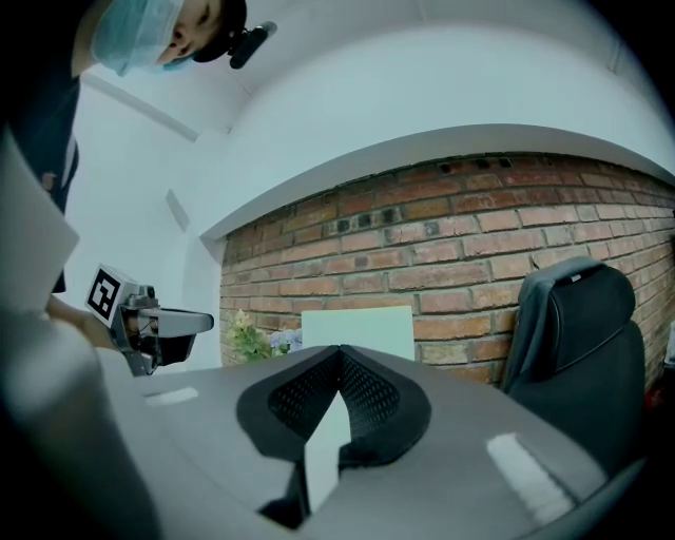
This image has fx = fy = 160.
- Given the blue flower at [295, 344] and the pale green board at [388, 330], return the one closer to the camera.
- The pale green board.
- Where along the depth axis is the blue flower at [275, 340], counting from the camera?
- 370 mm.
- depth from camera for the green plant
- 391 mm.
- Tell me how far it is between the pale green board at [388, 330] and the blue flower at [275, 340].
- 277 mm.
